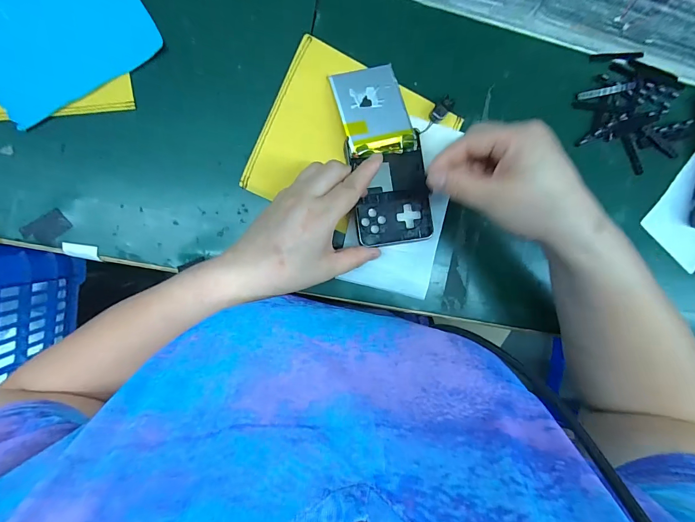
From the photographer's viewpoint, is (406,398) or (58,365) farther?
(58,365)

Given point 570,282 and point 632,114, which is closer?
point 570,282

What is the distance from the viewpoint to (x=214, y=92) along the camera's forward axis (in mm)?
311

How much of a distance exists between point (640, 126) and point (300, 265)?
1.283 ft

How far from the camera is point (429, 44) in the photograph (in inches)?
13.16

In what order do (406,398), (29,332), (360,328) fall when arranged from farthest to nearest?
(29,332) → (360,328) → (406,398)

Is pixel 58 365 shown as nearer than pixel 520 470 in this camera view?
No

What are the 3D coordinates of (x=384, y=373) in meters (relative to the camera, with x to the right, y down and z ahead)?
(0.024, 0.073, 0.219)

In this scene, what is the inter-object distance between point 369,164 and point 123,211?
225mm

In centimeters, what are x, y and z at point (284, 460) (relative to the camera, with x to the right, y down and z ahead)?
(-3.0, 9.4, 15.8)

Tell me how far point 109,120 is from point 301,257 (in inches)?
8.57

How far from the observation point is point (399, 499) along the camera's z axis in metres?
0.15

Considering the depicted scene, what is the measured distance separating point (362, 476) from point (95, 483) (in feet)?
0.38

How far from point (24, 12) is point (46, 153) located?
12.0cm

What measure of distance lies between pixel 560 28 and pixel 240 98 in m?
0.33

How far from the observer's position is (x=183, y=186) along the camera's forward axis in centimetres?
31.0

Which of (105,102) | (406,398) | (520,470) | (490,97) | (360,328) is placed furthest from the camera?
(490,97)

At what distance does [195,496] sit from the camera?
140 mm

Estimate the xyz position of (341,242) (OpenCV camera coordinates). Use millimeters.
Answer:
(-6, -18, 327)

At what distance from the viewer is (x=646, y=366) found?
26.6 centimetres

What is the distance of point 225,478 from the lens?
0.14 meters

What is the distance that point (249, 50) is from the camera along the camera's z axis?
31.1 centimetres

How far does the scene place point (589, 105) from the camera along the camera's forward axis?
1.154 ft
